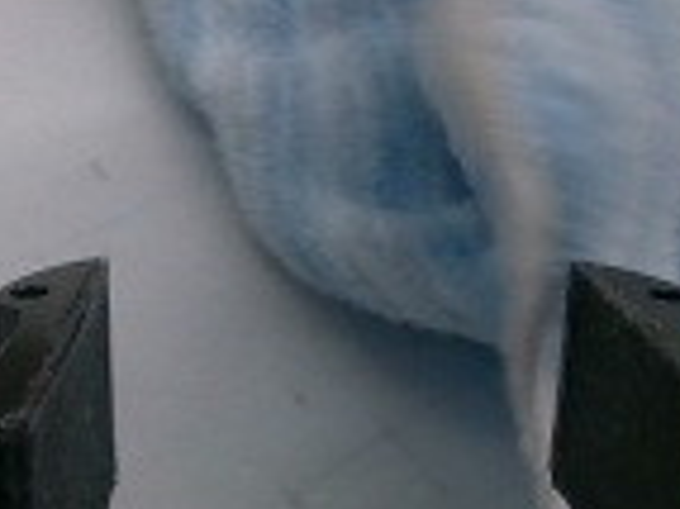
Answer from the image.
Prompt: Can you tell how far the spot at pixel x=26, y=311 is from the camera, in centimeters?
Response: Roughly 8.9 centimeters from the viewpoint.

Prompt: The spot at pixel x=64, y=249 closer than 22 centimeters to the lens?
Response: Yes.

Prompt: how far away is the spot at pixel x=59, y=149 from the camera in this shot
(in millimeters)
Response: It's roughly 181 millimeters from the lens.

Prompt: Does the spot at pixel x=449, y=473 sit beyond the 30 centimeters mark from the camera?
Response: No.

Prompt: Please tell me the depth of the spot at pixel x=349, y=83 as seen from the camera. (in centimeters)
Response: The spot at pixel x=349, y=83 sits about 17.4 centimeters away.

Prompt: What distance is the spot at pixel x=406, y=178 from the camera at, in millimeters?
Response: I'd estimate 165 millimeters.

